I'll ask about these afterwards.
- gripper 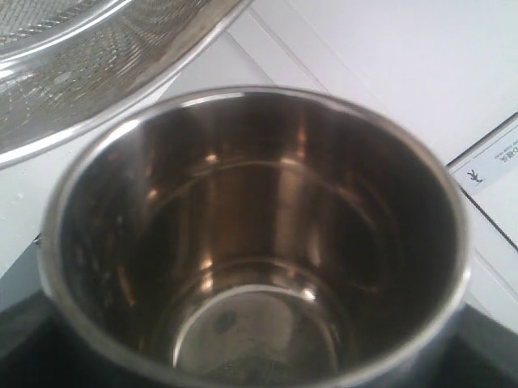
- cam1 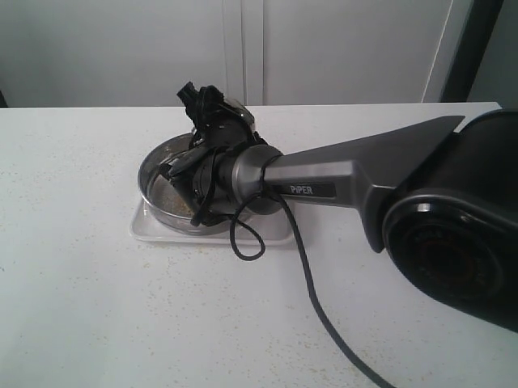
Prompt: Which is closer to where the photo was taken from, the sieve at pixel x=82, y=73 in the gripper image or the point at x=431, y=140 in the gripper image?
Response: Of the two, the sieve at pixel x=82, y=73 in the gripper image and the point at x=431, y=140 in the gripper image, the one nearest the camera is the sieve at pixel x=82, y=73 in the gripper image.

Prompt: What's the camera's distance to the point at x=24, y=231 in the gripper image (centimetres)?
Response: The estimated depth of the point at x=24, y=231 in the gripper image from the camera is 39.1 cm.

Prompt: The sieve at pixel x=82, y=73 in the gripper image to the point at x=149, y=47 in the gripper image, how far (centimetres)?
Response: Measured in 3D, the distance from the sieve at pixel x=82, y=73 in the gripper image to the point at x=149, y=47 in the gripper image is 3.2 cm.

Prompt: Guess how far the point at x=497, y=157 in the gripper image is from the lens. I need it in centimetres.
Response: The camera depth at the point at x=497, y=157 in the gripper image is 75.6 cm.

